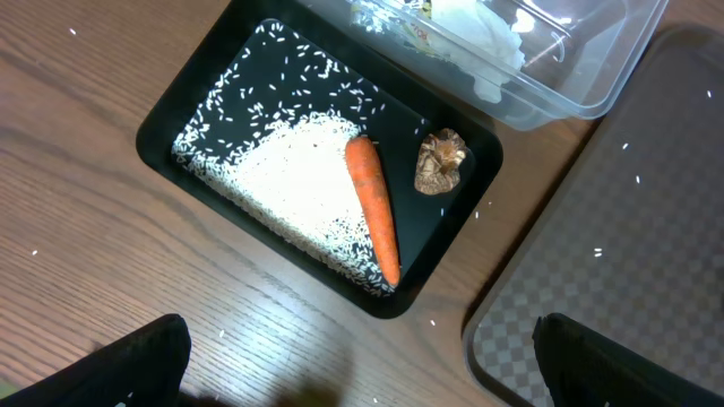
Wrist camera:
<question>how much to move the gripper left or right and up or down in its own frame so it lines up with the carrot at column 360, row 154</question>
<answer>left: 4 millimeters, then down: 32 millimeters</answer>
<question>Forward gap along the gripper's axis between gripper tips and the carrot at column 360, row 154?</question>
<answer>roughly 241 millimeters</answer>
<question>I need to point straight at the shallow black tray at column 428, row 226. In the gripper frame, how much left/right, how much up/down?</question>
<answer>right: 60 millimeters, then down: 99 millimeters</answer>
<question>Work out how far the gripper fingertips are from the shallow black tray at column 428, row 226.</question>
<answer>roughly 258 millimeters</answer>
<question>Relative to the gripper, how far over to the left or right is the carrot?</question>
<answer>left: 4 millimeters</answer>
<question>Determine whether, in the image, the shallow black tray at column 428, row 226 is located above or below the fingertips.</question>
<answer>above</answer>
